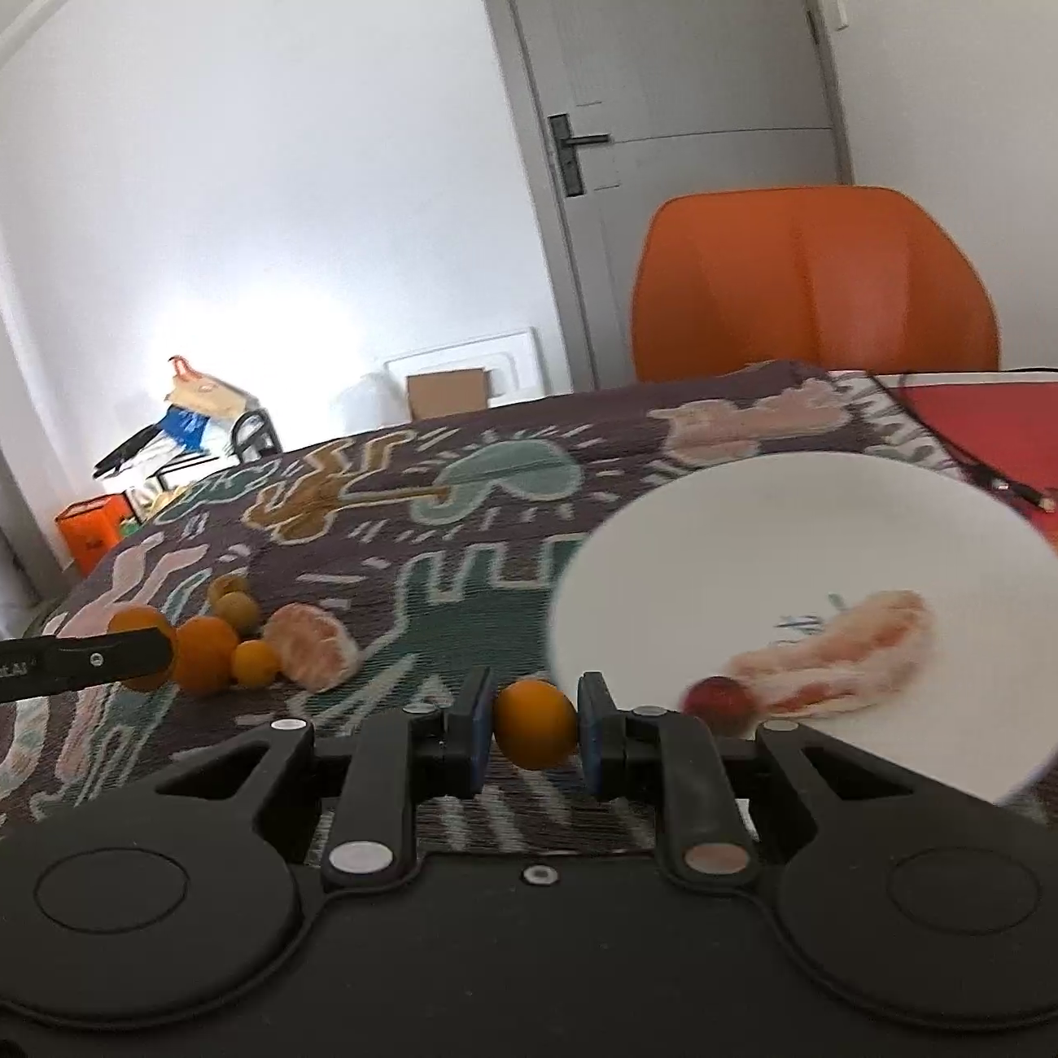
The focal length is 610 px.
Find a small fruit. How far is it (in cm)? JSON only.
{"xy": [535, 721], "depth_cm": 11.5}
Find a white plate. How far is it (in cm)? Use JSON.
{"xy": [697, 574], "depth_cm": 26.2}
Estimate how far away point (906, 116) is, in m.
0.913
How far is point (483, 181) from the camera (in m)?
1.462
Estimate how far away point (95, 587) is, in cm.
42.8
